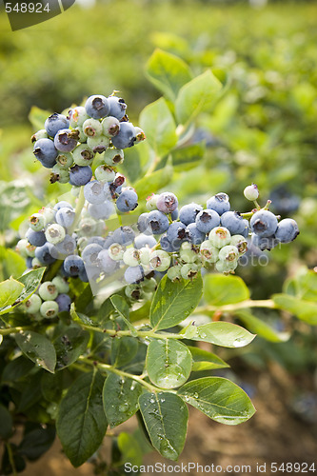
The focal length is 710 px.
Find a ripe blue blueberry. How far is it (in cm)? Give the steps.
Location: (46, 152)
Endpoints: (40, 139), (51, 167)
Size in pixels = √((51 − 40)² + (167 − 139)²) = 30 px
Physical size ≈ 1.4 cm
Distance from the camera = focal length × physical size ÷ size in pixels = 710 × 1.4 ÷ 30 = 33.1 cm
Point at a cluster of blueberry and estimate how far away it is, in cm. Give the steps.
Location: (85, 139)
Endpoints: (41, 162), (127, 117)
Size in pixels = √((127 − 41)² + (162 − 117)²) = 97 px
Physical size ≈ 4.6 cm
Distance from the camera = focal length × physical size ÷ size in pixels = 710 × 4.6 ÷ 97 = 33.7 cm
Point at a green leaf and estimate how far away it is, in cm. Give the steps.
Location: (82, 418)
Endpoints: (75, 466), (89, 372)
Size in pixels = √((89 − 75)² + (466 − 372)²) = 95 px
Physical size ≈ 5.2 cm
Distance from the camera = focal length × physical size ÷ size in pixels = 710 × 5.2 ÷ 95 = 38.9 cm
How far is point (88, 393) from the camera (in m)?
0.39
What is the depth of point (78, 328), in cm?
38.7
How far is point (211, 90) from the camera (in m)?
0.45
